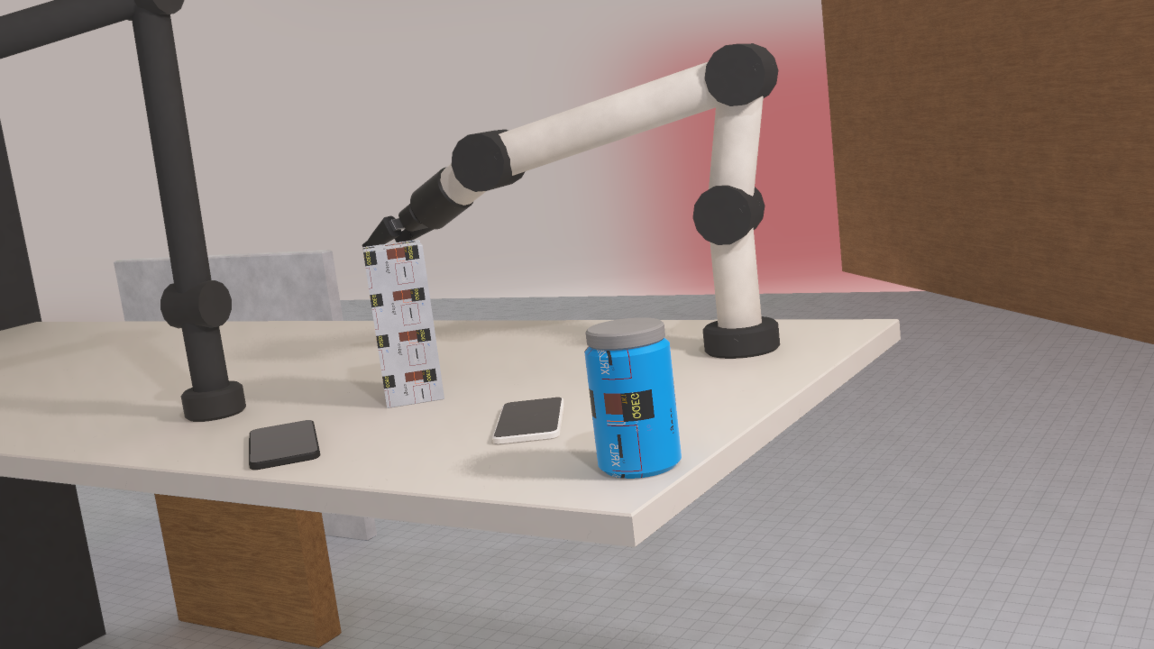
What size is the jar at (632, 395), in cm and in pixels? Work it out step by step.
True size ≈ 14.2 cm
Endpoints: (623, 319), (642, 477)
Apparent size = √((642 − 623)² + (477 − 319)²) = 159 px
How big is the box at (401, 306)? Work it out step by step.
True size ≈ 19.6 cm
Endpoints: (392, 243), (415, 403)
Apparent size = √((415 − 392)² + (403 − 243)²) = 162 px
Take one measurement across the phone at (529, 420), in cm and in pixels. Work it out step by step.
True size ≈ 7.0 cm
Endpoints: (497, 424), (561, 417)
Apparent size = √((561 − 497)² + (424 − 417)²) = 64 px
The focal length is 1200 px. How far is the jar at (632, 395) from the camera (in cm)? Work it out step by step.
Distance from the camera = focal length × true size / apparent size = 1200 × 14.2 / 159 = 107.2 cm
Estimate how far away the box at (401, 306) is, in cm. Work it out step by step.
Distance from the camera = focal length × true size / apparent size = 1200 × 19.6 / 162 = 145.2 cm
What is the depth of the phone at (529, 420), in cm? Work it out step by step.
Distance from the camera = focal length × true size / apparent size = 1200 × 7.0 / 64 = 131.2 cm
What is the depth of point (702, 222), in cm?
147.6
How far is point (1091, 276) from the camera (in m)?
4.45
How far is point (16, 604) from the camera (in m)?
2.58
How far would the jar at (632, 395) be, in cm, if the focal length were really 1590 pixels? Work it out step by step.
Distance from the camera = focal length × true size / apparent size = 1590 × 14.2 / 159 = 142.0 cm
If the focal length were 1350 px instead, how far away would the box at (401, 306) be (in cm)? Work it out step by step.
Distance from the camera = focal length × true size / apparent size = 1350 × 19.6 / 162 = 163.3 cm
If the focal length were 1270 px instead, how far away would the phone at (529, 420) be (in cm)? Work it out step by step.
Distance from the camera = focal length × true size / apparent size = 1270 × 7.0 / 64 = 138.9 cm
